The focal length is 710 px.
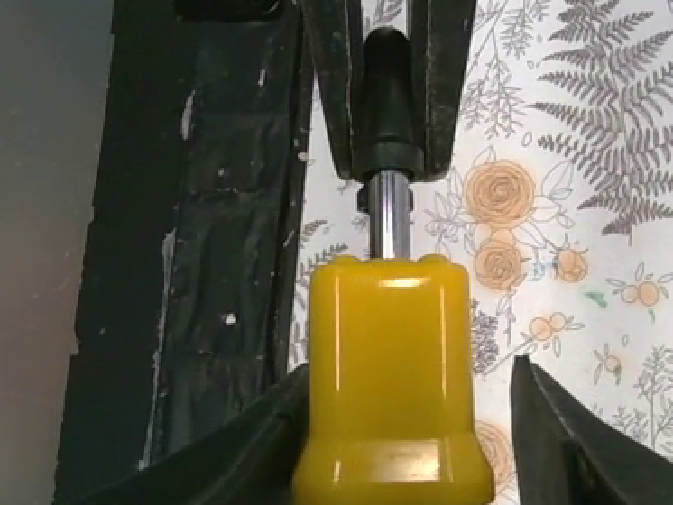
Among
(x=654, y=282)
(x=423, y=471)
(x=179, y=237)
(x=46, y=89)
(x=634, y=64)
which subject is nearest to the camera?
(x=423, y=471)

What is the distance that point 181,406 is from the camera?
0.412m

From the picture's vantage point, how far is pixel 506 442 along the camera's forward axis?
364 millimetres

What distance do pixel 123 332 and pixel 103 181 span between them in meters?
0.095

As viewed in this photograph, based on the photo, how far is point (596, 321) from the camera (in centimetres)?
36.6

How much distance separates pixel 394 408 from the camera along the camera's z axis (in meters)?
0.094

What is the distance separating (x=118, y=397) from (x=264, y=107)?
0.191m

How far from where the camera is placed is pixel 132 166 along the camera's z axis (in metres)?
0.452

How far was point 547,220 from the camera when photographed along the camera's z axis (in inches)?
15.14

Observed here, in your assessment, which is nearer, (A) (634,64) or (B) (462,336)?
(B) (462,336)

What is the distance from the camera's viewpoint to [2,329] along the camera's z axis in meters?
0.450

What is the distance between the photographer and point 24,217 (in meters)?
0.463

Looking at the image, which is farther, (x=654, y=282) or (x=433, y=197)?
(x=433, y=197)

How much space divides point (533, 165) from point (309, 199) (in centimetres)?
13.0

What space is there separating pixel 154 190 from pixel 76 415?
5.48 inches

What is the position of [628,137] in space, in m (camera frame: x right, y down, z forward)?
(0.164, -0.065, 0.384)

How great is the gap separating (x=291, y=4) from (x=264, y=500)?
1.336ft

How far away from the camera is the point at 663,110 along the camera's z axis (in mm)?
383

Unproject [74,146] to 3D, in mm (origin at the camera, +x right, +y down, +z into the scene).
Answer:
(-161, -65, 466)

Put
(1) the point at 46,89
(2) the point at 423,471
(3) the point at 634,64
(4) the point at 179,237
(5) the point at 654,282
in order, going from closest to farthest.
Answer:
(2) the point at 423,471 → (5) the point at 654,282 → (3) the point at 634,64 → (4) the point at 179,237 → (1) the point at 46,89

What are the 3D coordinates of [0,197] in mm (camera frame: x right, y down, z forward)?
(-207, -34, 471)

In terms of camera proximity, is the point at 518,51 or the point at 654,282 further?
the point at 518,51

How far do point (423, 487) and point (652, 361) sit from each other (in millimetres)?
308
